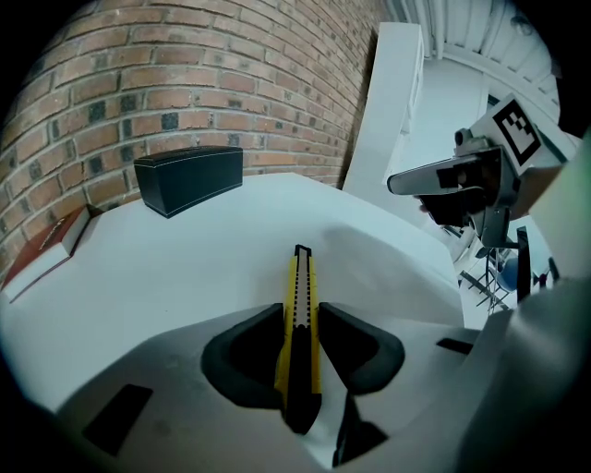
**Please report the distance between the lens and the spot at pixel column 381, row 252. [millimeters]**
200 mm

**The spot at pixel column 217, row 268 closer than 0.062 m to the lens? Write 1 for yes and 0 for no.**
0

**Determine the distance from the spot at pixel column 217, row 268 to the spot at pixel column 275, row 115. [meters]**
0.512 m

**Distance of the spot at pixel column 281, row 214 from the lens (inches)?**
9.6 in

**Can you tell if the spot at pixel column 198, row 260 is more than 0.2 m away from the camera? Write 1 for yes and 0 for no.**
0

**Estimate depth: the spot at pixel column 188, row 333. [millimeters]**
90 mm

